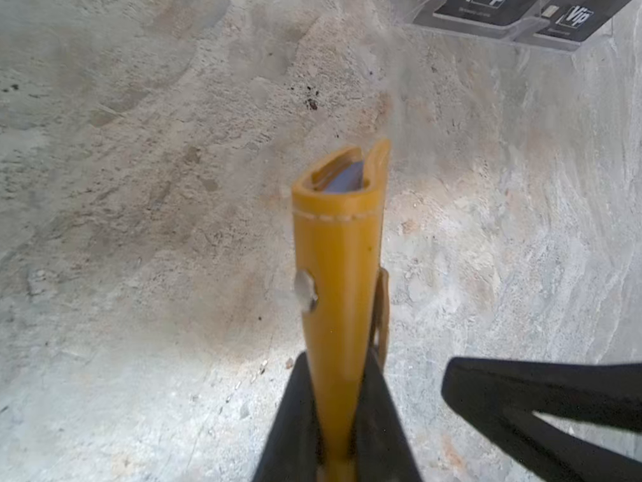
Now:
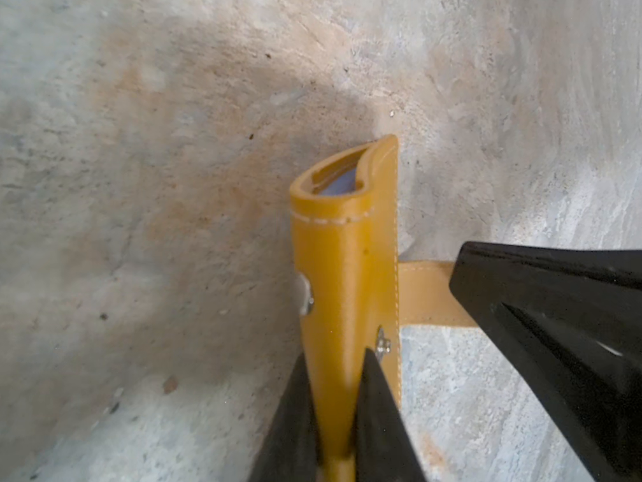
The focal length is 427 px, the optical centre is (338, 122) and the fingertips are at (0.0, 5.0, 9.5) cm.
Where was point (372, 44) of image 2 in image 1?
[401, 162]
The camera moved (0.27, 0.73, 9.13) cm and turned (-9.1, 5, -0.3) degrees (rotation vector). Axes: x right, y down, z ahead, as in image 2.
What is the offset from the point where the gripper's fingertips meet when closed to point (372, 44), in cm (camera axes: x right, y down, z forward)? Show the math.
In image 1: (401, 162)
Lens distortion: small, but non-square pixels can throw off triangulation
Depth ≈ 13.6 cm
Right of the camera ≈ 1.1 cm
Down from the camera ≈ -2.3 cm
From the fingertips = (right, down, depth) - fingertips = (1.1, -2.3, 13.6) - (0.0, 5.0, 9.5) = (1.1, -7.3, 4.1) cm
Between the fingers? no
